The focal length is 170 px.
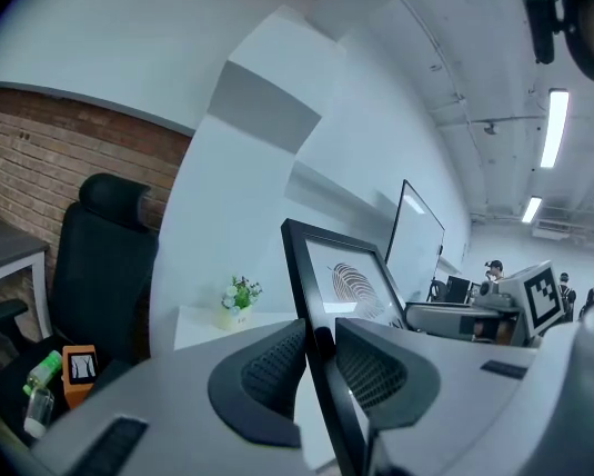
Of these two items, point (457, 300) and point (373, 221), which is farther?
point (457, 300)

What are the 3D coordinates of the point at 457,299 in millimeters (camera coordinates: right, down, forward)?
(2387, 949, 1767)

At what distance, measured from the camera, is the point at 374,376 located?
2.52 inches

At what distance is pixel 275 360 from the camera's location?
76 mm

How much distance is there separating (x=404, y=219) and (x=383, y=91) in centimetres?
110.1

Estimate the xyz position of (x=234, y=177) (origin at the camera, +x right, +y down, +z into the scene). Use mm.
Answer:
(-243, -233, 619)

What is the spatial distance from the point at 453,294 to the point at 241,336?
307.7cm

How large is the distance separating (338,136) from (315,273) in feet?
3.189

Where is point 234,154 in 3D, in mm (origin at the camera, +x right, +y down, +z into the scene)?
(-247, -324, 604)

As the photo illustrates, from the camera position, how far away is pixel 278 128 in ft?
2.007

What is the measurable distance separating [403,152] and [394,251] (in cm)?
92.1

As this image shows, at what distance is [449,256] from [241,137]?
347.3cm

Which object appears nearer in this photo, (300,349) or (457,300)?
(300,349)

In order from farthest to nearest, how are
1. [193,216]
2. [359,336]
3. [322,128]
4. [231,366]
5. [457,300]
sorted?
[457,300], [322,128], [193,216], [359,336], [231,366]

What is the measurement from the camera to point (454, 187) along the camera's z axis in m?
2.116

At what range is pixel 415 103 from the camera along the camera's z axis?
1277 mm

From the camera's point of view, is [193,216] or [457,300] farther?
[457,300]

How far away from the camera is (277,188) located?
2.314ft

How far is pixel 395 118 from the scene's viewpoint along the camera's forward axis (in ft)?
3.664

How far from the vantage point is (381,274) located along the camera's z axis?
6.64 inches

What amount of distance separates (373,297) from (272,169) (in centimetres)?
66.6

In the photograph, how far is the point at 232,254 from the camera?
651 mm

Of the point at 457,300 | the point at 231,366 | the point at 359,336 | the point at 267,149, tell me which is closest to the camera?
the point at 231,366
